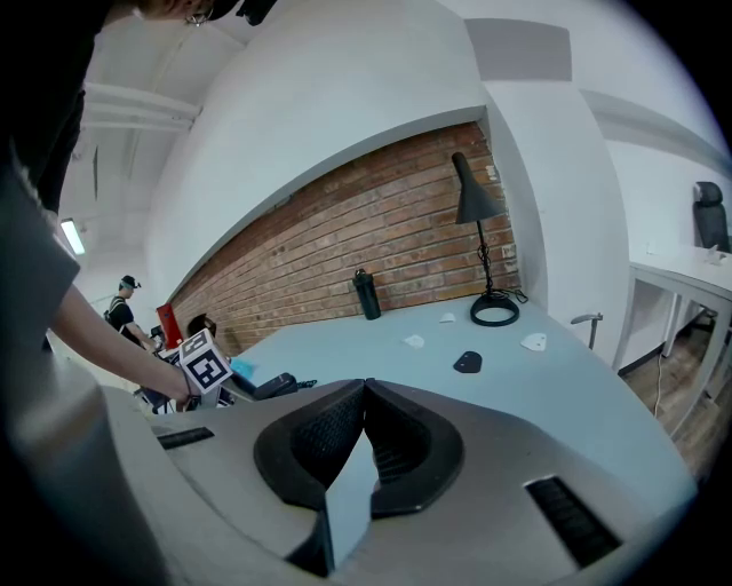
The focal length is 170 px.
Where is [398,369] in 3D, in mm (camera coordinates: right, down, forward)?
(73, 167, 364)

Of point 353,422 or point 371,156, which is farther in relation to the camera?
point 371,156

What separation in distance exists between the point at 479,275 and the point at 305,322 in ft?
2.968

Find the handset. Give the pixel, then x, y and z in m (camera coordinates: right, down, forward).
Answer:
(275, 386), at (-0.195, 0.199, 0.322)

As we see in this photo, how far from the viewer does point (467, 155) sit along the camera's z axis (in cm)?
49.5

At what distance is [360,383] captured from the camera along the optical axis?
9.9 centimetres

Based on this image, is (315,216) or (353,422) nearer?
(353,422)

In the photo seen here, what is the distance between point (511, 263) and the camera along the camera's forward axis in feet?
1.802

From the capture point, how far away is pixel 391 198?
2.096 feet

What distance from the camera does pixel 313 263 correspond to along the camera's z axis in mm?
840

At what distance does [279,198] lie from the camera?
28.81 inches

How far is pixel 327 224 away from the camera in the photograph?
759mm

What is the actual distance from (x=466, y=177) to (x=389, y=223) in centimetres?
33.7

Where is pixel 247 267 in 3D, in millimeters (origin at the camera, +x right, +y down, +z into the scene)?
(-794, -180, 1026)

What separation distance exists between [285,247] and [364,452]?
939 mm

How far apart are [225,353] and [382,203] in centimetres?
209.3

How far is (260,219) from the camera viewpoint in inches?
34.82

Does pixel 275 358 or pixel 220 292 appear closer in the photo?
pixel 275 358
